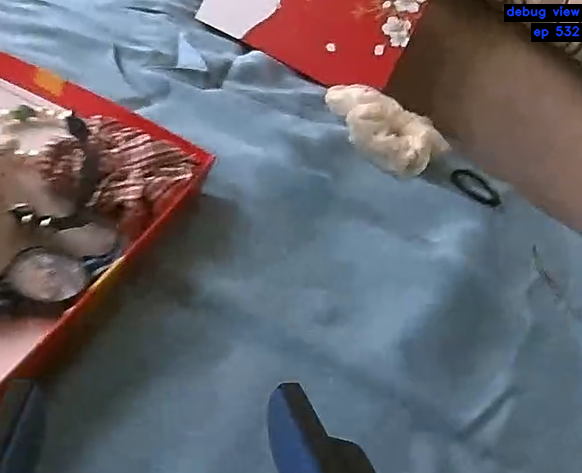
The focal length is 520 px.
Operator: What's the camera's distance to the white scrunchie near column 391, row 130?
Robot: 488 millimeters
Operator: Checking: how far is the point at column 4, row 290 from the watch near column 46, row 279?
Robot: 21 millimeters
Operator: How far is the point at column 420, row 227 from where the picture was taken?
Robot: 415 millimeters
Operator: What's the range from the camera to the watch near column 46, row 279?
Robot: 222 millimeters
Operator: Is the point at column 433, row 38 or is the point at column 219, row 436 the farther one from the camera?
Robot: The point at column 433, row 38
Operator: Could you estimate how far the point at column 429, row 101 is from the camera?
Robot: 642 millimeters
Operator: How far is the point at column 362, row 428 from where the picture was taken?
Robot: 255 millimeters
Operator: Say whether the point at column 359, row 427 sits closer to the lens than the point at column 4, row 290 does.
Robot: No
